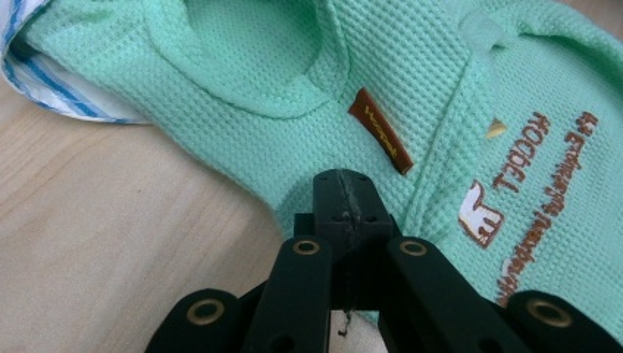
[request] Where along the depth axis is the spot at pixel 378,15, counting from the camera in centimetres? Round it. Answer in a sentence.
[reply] Looking through the camera, the spot at pixel 378,15 is about 11 centimeters away.
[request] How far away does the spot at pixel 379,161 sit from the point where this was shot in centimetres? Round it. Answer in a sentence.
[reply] Along the camera's viewing axis, the spot at pixel 379,161 is 11 centimeters out.
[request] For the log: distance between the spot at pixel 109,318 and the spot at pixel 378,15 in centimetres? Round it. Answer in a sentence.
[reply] The straight-line distance between the spot at pixel 109,318 and the spot at pixel 378,15 is 13 centimeters.
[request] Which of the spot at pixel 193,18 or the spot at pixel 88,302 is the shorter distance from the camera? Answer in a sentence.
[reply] Of the spot at pixel 193,18 and the spot at pixel 88,302, the one in front from the camera's view is the spot at pixel 88,302.
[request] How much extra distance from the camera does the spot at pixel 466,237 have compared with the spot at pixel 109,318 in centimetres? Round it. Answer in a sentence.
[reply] With the spot at pixel 109,318 set to zero depth, the spot at pixel 466,237 sits at 2 centimeters.
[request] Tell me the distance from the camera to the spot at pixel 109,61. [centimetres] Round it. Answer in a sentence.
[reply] The camera is separated from the spot at pixel 109,61 by 11 centimeters.
